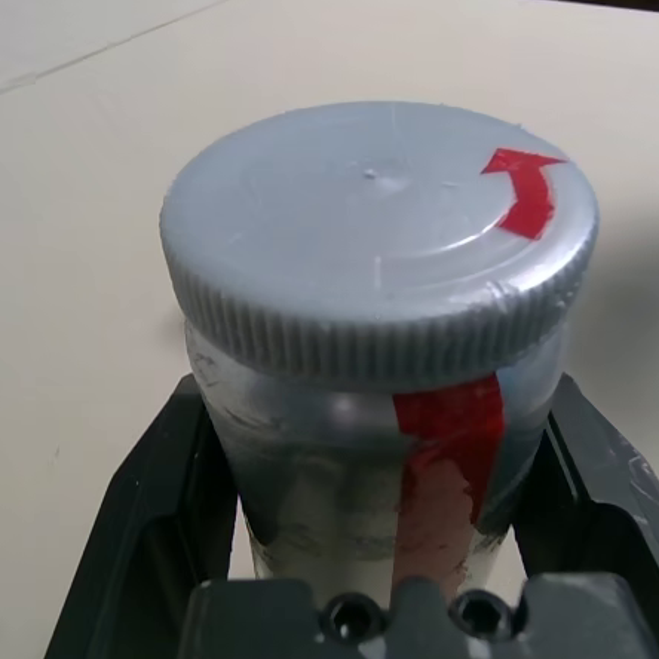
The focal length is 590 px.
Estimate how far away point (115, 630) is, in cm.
6.6
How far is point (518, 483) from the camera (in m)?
0.084
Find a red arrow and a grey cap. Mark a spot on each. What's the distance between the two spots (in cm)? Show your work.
Red arrow: at (526, 218), depth ~ 6.6 cm
Grey cap: at (374, 245), depth ~ 6.3 cm
Gap across the image ~ 1.8 cm
Depth gap = 6.6 - 6.3 = 0.3 cm
Total distance = sqrt(gap across the image**2 + depth gap**2) = sqrt(1.8**2 + 0.3**2) = 1.8 cm
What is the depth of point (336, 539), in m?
0.080
